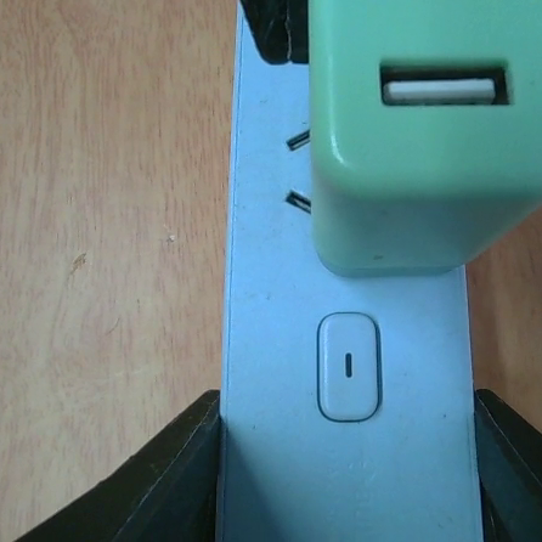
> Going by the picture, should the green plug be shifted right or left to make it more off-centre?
right
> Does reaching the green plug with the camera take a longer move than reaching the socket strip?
no
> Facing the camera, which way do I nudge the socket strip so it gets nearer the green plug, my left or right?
left
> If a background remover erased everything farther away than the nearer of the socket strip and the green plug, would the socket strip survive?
no
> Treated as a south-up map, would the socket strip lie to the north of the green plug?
yes
